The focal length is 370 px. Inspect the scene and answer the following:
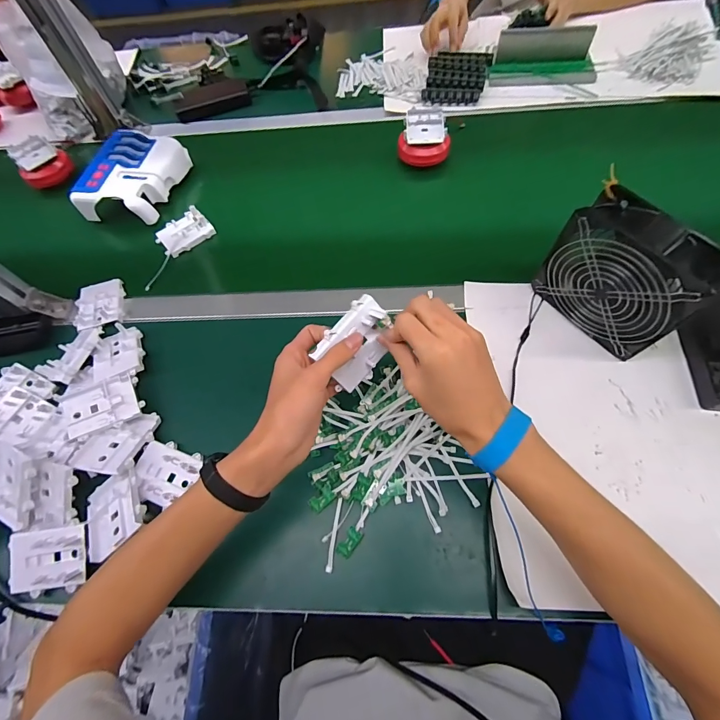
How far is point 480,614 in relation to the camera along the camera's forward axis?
1.206 ft

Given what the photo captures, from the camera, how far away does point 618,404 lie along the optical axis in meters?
0.447

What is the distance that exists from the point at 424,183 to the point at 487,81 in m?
0.234

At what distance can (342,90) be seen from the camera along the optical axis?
2.480 feet

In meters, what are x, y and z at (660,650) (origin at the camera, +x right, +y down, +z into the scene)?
(0.219, 0.212, 0.282)

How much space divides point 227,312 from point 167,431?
191 millimetres

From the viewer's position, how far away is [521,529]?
0.382 m

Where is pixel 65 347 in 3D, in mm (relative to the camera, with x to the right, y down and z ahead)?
(-396, -17, 496)

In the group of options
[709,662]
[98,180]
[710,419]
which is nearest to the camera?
[709,662]

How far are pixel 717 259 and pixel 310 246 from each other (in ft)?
1.863

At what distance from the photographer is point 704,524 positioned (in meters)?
0.385

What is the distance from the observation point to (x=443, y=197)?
71.7 cm

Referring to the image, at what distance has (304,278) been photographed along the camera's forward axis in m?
0.713

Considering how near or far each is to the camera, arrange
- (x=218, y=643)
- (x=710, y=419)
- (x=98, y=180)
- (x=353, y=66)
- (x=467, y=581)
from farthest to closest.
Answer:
(x=353, y=66)
(x=98, y=180)
(x=218, y=643)
(x=710, y=419)
(x=467, y=581)

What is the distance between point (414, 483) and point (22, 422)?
0.481m

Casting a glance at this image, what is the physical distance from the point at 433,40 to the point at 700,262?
67.1 centimetres

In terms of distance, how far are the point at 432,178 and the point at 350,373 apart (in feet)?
1.680

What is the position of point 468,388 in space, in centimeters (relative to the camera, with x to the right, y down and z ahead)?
(8.6, 2.2, 30.1)

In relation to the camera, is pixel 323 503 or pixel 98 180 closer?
pixel 323 503

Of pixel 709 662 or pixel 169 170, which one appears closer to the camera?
pixel 709 662

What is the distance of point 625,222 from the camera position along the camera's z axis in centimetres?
37.7

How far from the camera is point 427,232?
728mm

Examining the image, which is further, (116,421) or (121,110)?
(121,110)
